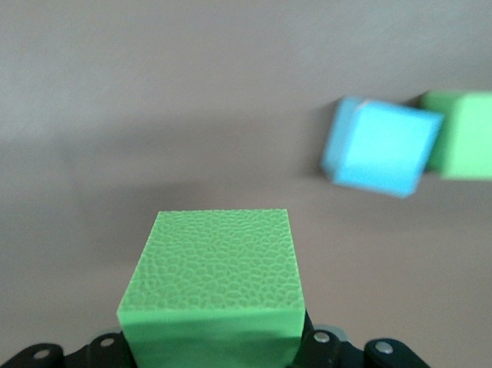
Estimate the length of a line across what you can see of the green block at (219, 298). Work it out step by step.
True size ~ 5.9 cm
Edges: (122, 298), (303, 298)
Apparent size = 303 - 122 = 181 px
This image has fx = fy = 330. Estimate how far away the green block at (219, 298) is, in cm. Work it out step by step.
Depth = focal length * true size / apparent size = 330 * 5.9 / 181 = 10.8 cm
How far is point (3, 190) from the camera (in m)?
0.334
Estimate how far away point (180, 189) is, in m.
0.323
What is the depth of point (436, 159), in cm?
25.5
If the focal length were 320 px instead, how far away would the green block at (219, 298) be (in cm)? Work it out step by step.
Depth = focal length * true size / apparent size = 320 * 5.9 / 181 = 10.4 cm
